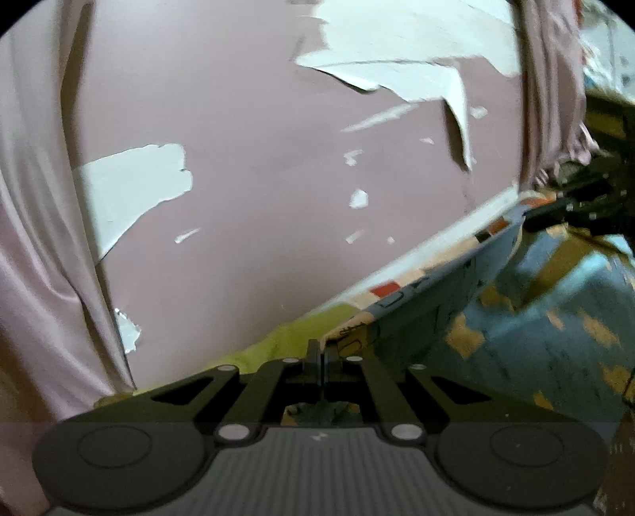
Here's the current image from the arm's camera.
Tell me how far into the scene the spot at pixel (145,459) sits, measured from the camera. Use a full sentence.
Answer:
The spot at pixel (145,459) lies at roughly 4.4 cm from the camera.
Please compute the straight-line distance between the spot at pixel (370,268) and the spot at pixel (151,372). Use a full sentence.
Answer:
As the crow flies, the spot at pixel (370,268) to the spot at pixel (151,372) is 34.8 cm.
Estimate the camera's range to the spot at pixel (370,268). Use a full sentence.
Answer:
Seen from the camera, the spot at pixel (370,268) lies at a depth of 45.4 cm.
